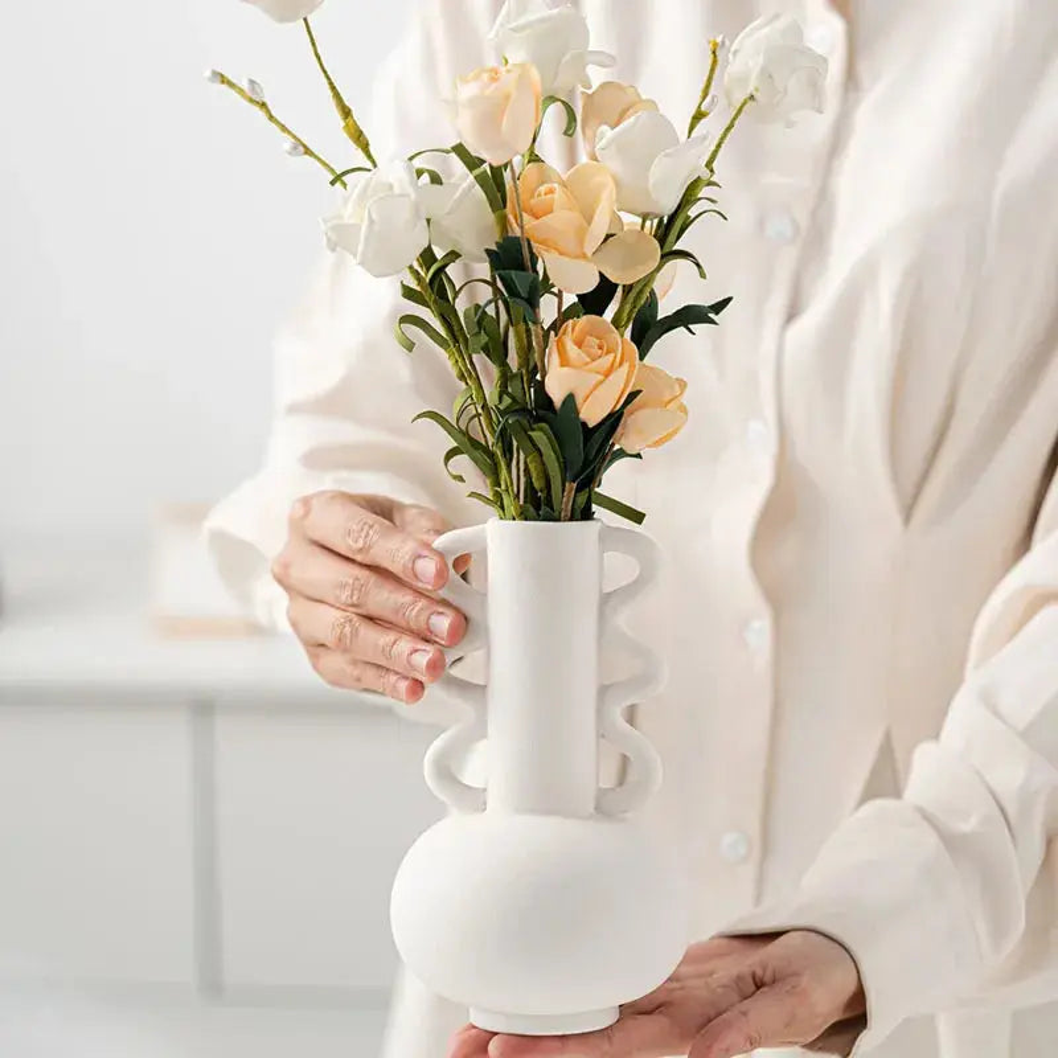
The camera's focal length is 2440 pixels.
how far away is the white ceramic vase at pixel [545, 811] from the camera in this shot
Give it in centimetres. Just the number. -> 96
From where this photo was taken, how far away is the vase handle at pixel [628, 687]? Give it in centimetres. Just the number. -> 97
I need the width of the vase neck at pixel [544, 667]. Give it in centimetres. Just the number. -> 4
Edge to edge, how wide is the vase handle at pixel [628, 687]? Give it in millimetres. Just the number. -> 24
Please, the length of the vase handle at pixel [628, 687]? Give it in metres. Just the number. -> 0.11
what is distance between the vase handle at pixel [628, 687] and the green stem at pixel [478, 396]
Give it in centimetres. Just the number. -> 14
